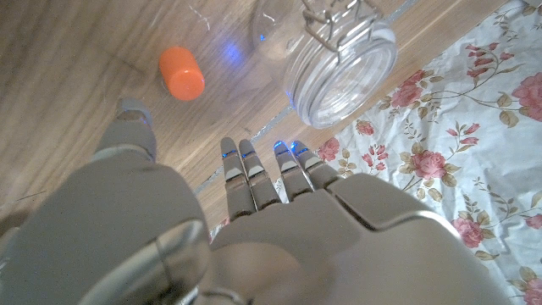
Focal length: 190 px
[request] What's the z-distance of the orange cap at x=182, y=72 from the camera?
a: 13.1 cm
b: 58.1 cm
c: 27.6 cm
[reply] a
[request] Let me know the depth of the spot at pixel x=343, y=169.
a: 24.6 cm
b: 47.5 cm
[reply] b
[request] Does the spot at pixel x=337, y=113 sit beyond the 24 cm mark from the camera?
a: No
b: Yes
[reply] a
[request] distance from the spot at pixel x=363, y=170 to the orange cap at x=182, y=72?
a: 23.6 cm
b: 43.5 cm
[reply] b
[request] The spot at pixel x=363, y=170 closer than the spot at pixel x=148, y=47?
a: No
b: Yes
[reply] a
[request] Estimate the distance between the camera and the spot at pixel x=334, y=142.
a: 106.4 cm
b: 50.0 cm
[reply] b
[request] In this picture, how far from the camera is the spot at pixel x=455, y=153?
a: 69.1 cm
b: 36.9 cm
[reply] b
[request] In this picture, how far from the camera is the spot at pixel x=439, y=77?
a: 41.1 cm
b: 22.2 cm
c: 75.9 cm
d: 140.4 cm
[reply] a
